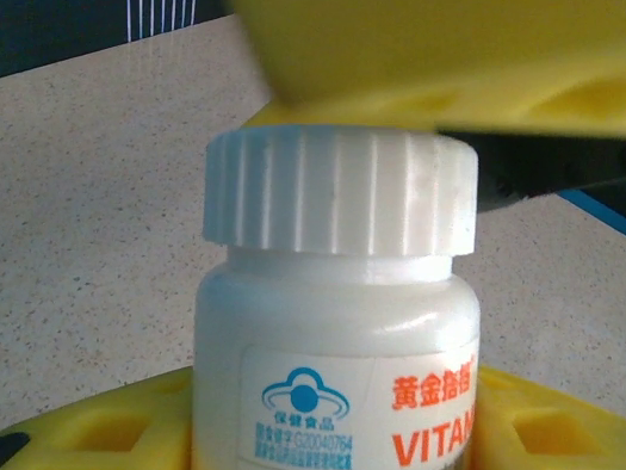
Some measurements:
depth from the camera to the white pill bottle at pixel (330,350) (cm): 5.2
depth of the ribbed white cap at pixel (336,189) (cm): 5.2
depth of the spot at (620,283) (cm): 52.3
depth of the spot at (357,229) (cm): 5.2
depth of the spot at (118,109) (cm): 49.2
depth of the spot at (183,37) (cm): 62.8
